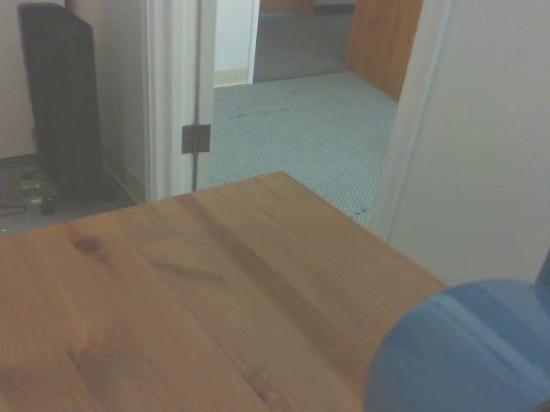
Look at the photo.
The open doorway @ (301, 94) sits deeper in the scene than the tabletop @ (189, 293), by 2.561 m.
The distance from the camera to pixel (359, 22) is 3.304 m.
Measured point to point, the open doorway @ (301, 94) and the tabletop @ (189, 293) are 2.669 m apart.
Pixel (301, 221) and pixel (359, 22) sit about 3.037 m from each other.
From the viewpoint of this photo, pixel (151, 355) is 0.376 m away.
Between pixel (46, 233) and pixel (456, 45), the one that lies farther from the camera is pixel (456, 45).
